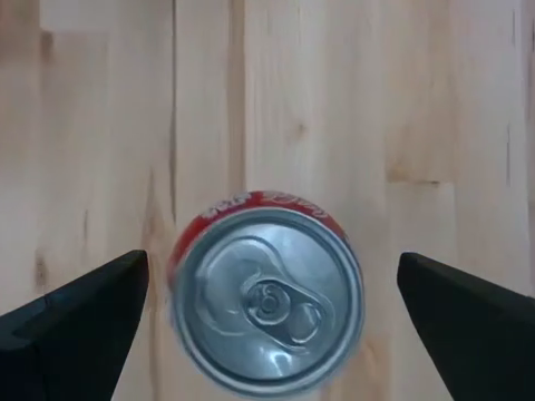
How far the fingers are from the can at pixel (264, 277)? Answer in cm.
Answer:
1.8 centimeters
